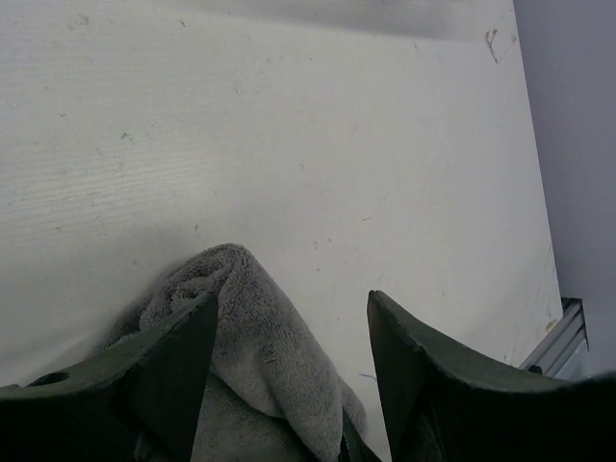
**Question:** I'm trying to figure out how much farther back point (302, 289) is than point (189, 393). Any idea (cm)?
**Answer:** 19.3

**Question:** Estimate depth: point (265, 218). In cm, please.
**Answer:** 28.3

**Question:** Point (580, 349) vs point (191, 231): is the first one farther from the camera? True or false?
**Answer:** True

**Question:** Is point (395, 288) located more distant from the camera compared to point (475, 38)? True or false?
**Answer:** False

